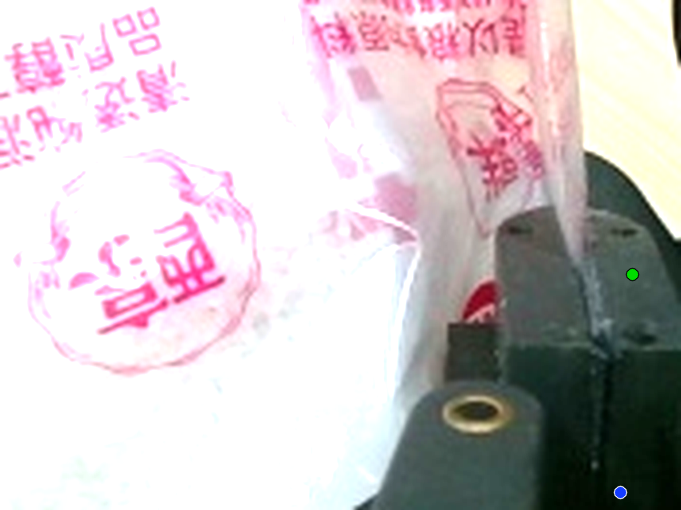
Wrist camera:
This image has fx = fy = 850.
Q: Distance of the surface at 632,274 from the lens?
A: ~0.084 meters.
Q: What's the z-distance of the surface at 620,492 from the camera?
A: ~0.075 meters.
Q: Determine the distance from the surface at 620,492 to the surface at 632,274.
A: ~0.022 meters.
